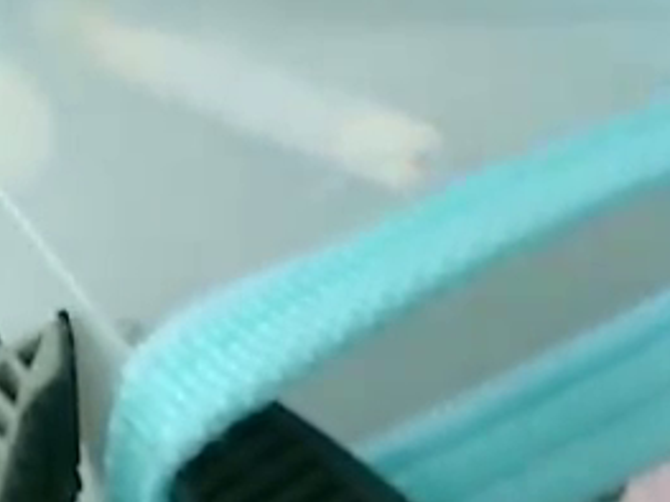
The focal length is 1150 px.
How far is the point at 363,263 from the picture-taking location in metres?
0.103

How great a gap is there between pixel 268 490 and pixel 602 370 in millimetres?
40

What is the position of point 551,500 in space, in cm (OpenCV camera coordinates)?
(2.1, 2.5, 12.0)

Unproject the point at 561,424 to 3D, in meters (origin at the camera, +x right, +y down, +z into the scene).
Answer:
(0.022, 0.017, 0.119)

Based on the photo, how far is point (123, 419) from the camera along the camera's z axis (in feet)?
0.330

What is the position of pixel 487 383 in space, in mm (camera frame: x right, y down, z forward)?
(15, 13, 116)

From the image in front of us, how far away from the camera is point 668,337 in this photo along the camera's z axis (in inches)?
4.79

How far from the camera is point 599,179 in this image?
11.0 centimetres

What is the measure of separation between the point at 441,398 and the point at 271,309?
0.073 ft

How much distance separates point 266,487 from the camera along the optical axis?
95 millimetres

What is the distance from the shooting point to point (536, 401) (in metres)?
0.117

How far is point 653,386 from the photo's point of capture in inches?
4.81

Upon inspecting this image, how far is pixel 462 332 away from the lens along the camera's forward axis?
11.5 cm

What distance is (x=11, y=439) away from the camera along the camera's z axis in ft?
0.331
